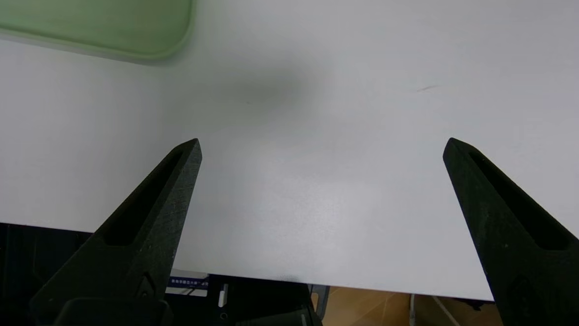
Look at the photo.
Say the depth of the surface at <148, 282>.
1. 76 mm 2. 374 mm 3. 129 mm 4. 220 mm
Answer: 1
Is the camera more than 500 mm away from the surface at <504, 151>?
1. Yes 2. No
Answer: 2
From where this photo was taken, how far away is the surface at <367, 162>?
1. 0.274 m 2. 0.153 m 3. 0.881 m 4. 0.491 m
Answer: 1
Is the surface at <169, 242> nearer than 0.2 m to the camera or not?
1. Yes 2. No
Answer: 1
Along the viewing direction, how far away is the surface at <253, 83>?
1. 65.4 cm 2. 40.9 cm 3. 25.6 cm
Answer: 3
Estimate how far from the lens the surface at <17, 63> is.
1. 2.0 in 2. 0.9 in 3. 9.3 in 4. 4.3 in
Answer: 3
